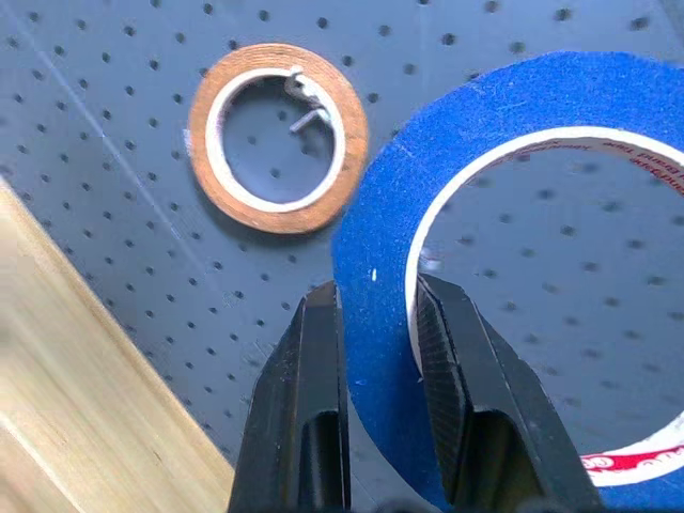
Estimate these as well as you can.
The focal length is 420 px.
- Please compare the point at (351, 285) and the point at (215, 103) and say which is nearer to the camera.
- the point at (351, 285)
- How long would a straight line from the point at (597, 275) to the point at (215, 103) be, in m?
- 0.210 m
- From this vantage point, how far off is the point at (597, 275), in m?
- 0.202 m
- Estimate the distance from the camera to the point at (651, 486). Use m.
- 0.090 m
